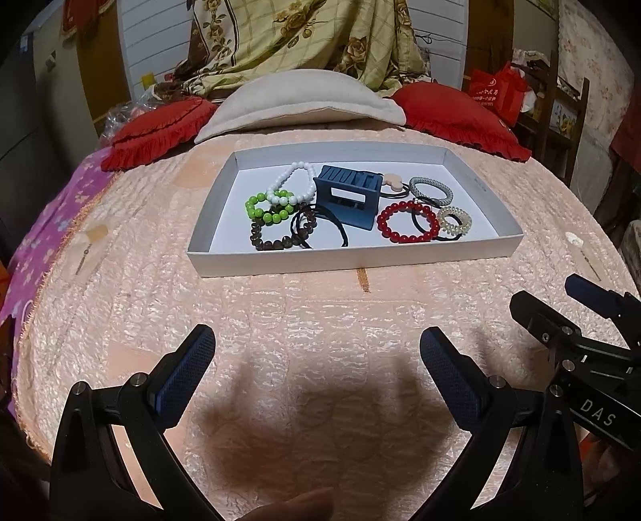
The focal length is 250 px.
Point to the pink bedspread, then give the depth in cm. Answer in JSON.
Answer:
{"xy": [321, 321], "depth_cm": 18.1}

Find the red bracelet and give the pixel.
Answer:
[408, 221]

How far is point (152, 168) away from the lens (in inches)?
15.58

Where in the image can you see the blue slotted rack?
(348, 196)

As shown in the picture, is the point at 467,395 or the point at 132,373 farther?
the point at 132,373

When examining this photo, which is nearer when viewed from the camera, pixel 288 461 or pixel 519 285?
pixel 288 461

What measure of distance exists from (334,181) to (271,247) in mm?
84

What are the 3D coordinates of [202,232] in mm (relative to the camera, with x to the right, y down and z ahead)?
(-112, -29, 221)

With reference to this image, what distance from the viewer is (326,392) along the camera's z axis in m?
0.146

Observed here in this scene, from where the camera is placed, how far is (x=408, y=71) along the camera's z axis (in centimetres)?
78.7

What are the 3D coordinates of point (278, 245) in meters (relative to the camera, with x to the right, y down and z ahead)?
(-0.036, -0.016, 0.224)

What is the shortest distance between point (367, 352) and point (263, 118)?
44.7 cm

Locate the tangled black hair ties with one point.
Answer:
(321, 225)

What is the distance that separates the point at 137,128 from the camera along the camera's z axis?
1.324 feet

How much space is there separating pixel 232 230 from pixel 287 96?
33.1 cm

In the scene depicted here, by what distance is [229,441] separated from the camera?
0.121 meters

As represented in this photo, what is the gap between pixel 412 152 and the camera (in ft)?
1.095

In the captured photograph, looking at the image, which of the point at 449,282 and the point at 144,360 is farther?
the point at 449,282

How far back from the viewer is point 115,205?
320mm

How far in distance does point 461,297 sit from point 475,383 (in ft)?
0.473

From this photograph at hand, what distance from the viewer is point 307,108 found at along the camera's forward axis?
404mm

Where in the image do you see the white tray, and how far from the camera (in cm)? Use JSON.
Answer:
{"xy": [502, 215], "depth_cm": 23.0}
